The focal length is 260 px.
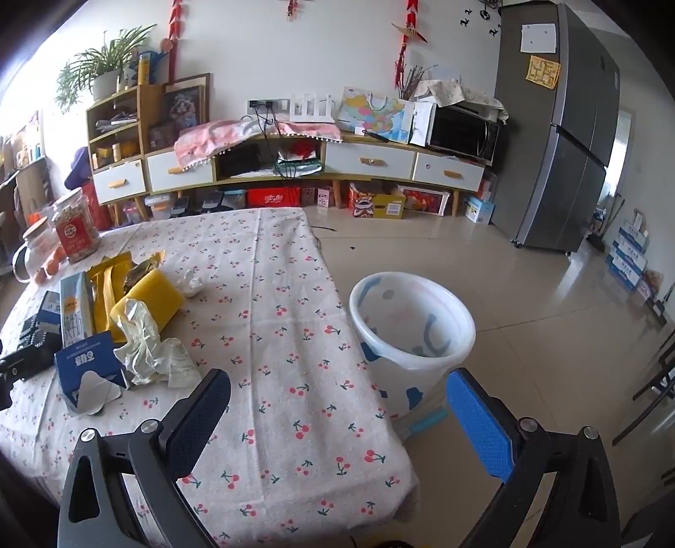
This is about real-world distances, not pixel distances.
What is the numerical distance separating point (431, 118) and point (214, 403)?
56.39 inches

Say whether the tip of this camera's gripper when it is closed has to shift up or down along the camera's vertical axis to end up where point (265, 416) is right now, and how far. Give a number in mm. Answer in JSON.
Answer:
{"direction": "down", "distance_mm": 70}

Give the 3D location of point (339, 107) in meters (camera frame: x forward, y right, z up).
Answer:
(1.172, 0.002, 1.054)

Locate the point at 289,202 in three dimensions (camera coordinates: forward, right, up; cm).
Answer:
(130.4, -26.5, 50.1)

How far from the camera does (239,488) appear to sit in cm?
15.1

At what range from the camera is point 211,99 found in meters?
1.00

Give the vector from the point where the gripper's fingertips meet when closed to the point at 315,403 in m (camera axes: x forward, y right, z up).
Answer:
(0.098, -0.023, -0.063)

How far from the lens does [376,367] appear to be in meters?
0.32

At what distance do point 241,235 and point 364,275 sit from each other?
560 millimetres

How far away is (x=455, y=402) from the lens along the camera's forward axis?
0.308ft

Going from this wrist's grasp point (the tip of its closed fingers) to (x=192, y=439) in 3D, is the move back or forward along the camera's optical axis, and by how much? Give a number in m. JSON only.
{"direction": "back", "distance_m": 0.062}

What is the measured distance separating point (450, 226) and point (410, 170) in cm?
40.1

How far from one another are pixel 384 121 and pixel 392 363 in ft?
4.65

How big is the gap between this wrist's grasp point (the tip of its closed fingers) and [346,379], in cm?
13.1

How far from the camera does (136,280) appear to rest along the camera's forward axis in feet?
0.82

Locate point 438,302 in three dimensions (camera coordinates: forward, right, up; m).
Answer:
(0.415, 0.167, -0.009)

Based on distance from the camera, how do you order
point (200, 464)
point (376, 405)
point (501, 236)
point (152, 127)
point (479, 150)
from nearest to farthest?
1. point (200, 464)
2. point (376, 405)
3. point (152, 127)
4. point (479, 150)
5. point (501, 236)

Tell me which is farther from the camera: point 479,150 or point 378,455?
point 479,150

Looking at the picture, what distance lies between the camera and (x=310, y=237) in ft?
1.53

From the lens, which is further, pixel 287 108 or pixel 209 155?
pixel 287 108

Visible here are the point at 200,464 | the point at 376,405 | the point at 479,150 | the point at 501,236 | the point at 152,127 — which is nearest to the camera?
the point at 200,464

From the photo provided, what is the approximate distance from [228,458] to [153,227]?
1.691ft

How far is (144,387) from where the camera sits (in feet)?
0.67

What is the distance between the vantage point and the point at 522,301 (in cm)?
91.3

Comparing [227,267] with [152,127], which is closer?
[227,267]

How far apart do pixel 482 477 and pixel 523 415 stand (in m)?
0.23

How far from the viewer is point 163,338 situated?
0.26 m
